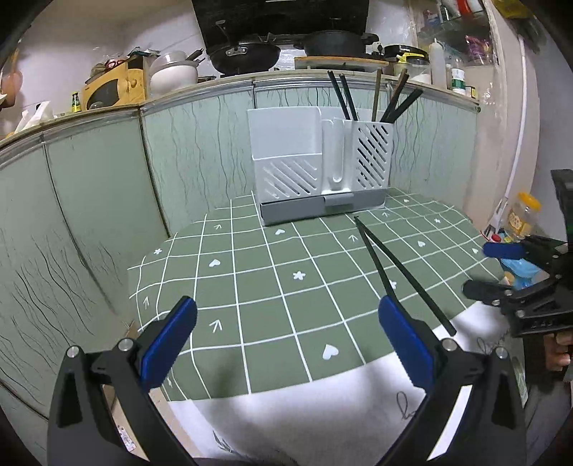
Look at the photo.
Q: i need the depth for the green cabinet doors at <107, 197>
A: 30.7 inches
B: 13.3 inches
C: 20.2 inches
A: C
Q: What's the camera depth reading for the table at <251, 280>?
A: 9.9 inches
B: 5.5 inches
C: 1.7 inches
D: 3.1 inches
A: A
Q: How far apart are the table at <251, 280> and the green cabinet doors at <107, 197> in real space, point to point?
A: 34.7 inches
B: 16.4 inches
C: 23.8 inches
D: 50.6 inches
A: C
